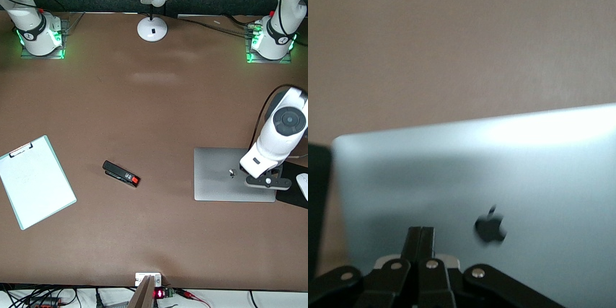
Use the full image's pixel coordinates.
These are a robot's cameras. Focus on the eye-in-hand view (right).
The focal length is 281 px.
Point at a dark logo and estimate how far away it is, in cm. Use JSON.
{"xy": [491, 225], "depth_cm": 28.0}
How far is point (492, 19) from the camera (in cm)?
28.0
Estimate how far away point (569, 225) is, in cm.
27.2
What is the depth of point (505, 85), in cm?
28.1
